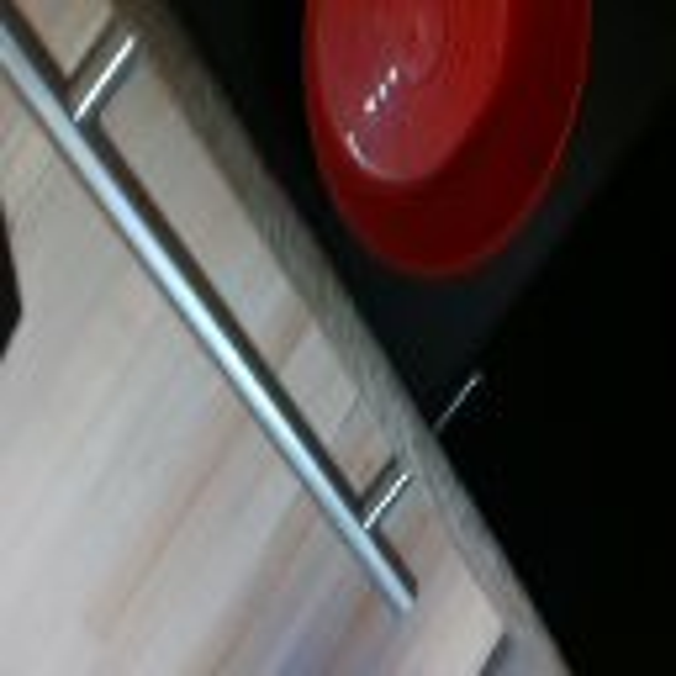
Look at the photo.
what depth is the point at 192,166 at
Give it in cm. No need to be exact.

45 cm.

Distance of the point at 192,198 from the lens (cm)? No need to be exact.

45 cm.

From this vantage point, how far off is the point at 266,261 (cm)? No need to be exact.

47 cm.

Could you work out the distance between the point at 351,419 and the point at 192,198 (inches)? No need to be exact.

7 in.

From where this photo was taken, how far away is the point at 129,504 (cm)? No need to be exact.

48 cm.

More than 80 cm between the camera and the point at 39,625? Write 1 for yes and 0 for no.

0

